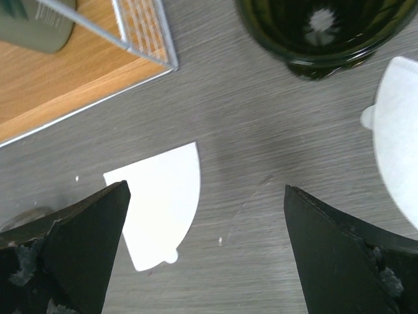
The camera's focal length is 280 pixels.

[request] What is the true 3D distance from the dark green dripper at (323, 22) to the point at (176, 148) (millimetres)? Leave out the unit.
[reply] 170
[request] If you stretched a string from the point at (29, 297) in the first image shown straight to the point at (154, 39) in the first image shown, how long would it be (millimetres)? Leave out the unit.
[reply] 246
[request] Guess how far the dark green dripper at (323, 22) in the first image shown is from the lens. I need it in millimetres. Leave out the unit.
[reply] 225
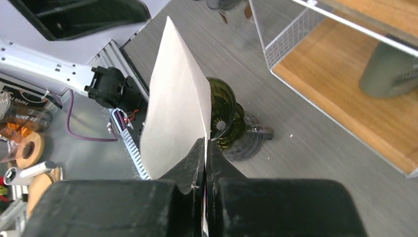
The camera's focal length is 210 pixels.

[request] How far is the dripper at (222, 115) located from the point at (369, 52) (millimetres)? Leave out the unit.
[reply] 299
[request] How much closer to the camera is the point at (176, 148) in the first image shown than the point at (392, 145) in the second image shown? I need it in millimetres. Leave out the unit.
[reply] 50
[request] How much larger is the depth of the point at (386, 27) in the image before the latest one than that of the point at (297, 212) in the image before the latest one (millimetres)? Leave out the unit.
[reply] 22
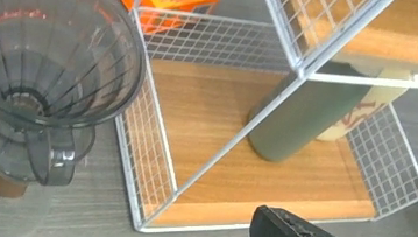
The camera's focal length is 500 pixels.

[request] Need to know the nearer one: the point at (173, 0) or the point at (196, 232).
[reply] point at (196, 232)
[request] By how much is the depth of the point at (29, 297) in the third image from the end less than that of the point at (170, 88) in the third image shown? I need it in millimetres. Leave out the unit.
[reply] 481
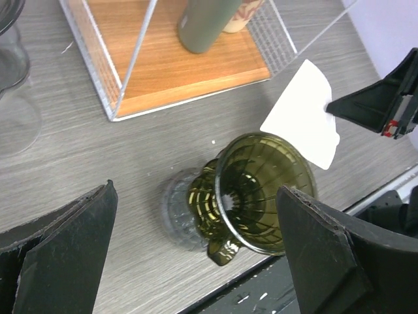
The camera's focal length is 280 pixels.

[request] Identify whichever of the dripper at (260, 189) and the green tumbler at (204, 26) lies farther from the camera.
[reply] green tumbler
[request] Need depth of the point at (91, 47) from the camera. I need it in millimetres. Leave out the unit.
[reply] 378
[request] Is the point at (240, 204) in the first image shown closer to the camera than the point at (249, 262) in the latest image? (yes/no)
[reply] yes
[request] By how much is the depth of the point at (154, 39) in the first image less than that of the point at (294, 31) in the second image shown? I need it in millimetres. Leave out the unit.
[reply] 144
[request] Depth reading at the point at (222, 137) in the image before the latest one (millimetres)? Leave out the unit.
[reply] 550
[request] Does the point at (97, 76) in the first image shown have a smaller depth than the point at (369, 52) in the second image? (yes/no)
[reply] yes
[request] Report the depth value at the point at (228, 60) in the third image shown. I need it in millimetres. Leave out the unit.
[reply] 615
